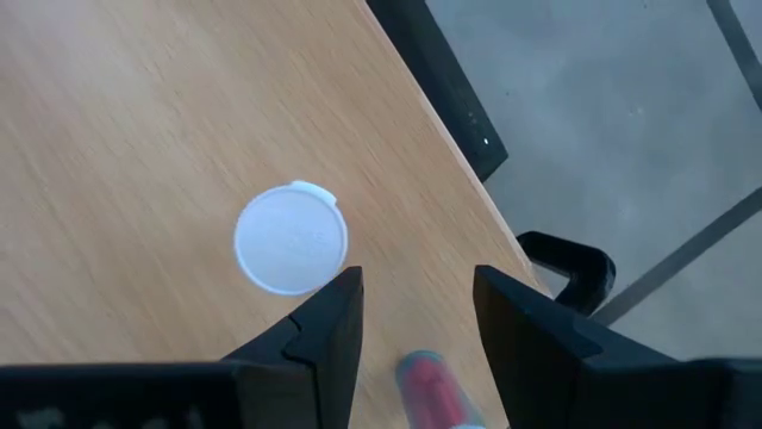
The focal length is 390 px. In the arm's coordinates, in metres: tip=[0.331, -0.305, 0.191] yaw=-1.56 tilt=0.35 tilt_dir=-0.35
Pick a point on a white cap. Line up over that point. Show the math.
White cap: pixel (289, 242)
Where the gripper would land: (400, 258)
Offset right in the picture: about -0.035 m
Offset up in the picture: about 0.012 m
Picture right, in the arm's axes = (cos(yaw), sin(yaw)) = (cos(-1.56), sin(-1.56)) = (0.011, -1.000)
Picture up, in the arm's axes = (-sin(yaw), cos(yaw)) = (1.000, 0.011)
Move = offset right * picture right + offset up * picture up = -0.035 * (0.011, -1.000) + 0.012 * (1.000, 0.011) = (0.012, 0.035) m
Target = tip + move = (0.331, -0.305) + (0.012, 0.035) = (0.343, -0.270) m
Distance to move = sqrt(0.012^2 + 0.035^2) = 0.037 m
Lined up before moving (within 0.02 m)? 0.037 >= 0.02, so no
